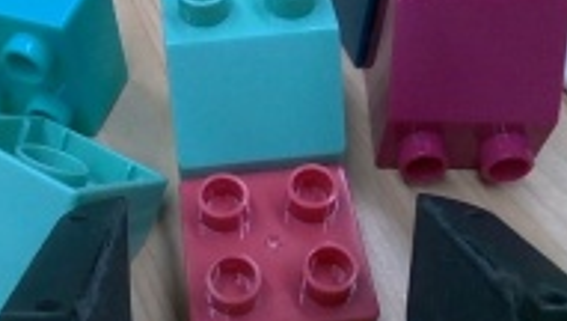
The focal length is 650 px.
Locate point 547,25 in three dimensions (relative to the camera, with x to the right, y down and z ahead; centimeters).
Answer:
(4.6, -2.4, 12.1)

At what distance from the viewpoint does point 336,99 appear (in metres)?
0.121

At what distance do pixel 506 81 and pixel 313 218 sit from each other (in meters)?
0.043

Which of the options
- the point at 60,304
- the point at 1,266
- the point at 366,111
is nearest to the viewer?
the point at 60,304

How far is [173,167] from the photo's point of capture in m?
0.134

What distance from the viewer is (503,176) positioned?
0.429 ft

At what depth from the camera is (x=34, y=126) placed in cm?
12.3

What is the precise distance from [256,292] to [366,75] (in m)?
0.065

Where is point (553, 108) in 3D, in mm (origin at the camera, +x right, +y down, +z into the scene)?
(49, -9, 125)

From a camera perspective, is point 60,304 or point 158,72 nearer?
point 60,304

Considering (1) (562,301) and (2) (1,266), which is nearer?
(1) (562,301)

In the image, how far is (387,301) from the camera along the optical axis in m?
0.119

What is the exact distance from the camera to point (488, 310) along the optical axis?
75mm

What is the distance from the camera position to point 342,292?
10.5 centimetres

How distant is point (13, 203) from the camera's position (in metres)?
0.095

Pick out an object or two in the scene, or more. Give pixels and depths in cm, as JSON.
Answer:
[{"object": "flat studded pink brick", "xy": [274, 254], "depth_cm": 11.3}]

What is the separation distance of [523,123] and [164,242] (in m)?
0.071

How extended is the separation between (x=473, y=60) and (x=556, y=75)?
0.015m
